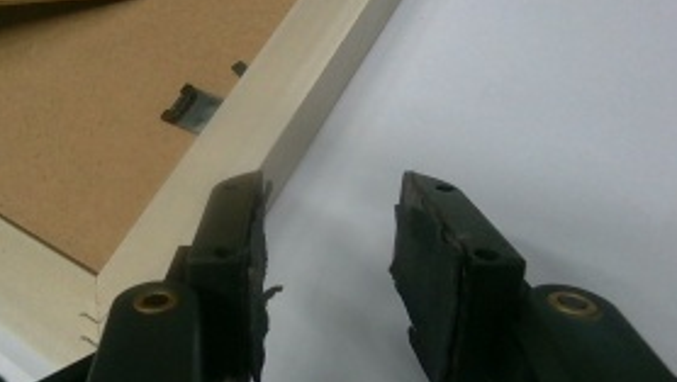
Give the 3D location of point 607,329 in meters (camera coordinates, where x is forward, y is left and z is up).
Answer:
(0.068, -0.032, -0.017)

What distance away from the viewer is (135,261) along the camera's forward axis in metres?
0.117

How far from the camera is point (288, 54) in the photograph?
0.520ft

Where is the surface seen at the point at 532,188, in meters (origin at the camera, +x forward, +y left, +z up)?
(0.149, -0.051, 0.001)

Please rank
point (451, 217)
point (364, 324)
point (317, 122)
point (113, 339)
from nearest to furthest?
point (113, 339)
point (451, 217)
point (364, 324)
point (317, 122)

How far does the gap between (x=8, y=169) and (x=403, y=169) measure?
0.404ft

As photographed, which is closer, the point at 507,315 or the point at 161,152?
the point at 507,315

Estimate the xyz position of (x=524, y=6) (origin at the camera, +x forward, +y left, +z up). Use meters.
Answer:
(0.182, -0.061, 0.061)

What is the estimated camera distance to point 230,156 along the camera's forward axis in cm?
13.5

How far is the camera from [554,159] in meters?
0.152

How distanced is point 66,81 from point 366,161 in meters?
0.106

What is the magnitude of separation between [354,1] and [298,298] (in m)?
0.093

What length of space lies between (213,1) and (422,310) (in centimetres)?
13.9

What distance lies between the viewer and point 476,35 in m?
0.178

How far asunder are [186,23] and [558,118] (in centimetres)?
12.3

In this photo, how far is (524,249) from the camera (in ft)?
0.461

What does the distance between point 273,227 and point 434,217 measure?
0.241 feet

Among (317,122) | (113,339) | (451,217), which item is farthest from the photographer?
(317,122)

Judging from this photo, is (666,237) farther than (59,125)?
No

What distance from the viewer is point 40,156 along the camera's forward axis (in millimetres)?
158

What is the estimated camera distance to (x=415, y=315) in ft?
0.310

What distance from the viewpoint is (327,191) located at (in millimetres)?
156
